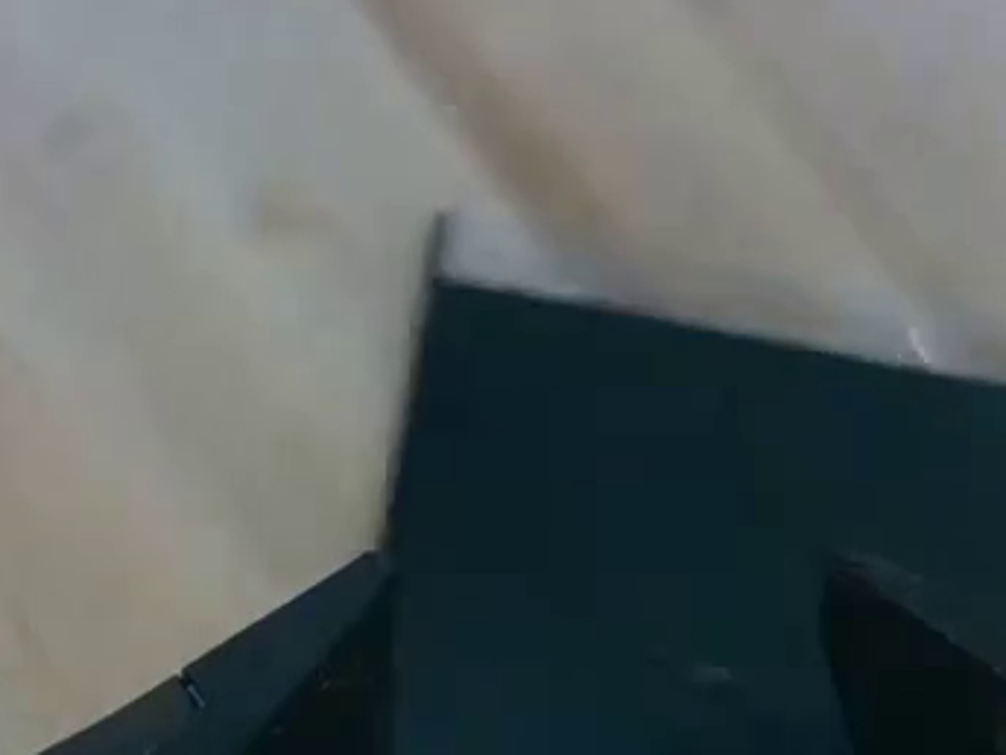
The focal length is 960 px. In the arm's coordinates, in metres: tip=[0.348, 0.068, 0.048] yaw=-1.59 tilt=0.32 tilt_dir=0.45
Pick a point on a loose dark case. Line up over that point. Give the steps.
Loose dark case: at (758, 504)
Spot straight below the gripper: (656, 537)
Gap right in the picture: about 0.017 m
Gap up in the picture: about 0.005 m
Picture right, in the arm's axes = (cos(yaw), sin(yaw)) = (cos(-1.59), sin(-1.59)) = (-0.019, -1.000)
Picture up, in the arm's axes = (-sin(yaw), cos(yaw)) = (1.000, -0.019)
Move = gap right * picture right + gap up * picture up = 0.017 * (-0.019, -1.000) + 0.005 * (1.000, -0.019) = (0.005, -0.017) m
New position = tip + move = (0.348, 0.068) + (0.005, -0.017) = (0.353, 0.051) m
Distance to move = sqrt(0.005^2 + (-0.017)^2) = 0.018 m
Lined up to begin with (within 0.02 m)? 0.018 < 0.02, so yes
